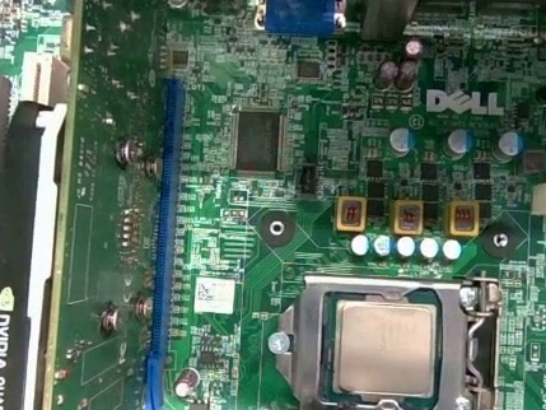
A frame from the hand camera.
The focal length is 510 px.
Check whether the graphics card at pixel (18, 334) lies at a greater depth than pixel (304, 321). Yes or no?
no
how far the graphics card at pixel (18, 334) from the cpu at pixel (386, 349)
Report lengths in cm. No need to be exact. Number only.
11
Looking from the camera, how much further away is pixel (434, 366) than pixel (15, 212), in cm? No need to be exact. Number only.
6
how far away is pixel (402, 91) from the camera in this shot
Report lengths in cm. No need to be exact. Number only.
17
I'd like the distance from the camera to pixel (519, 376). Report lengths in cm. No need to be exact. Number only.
16
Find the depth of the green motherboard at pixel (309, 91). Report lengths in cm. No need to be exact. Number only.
17
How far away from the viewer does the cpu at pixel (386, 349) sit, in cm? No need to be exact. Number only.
16
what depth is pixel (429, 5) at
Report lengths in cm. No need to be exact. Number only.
17
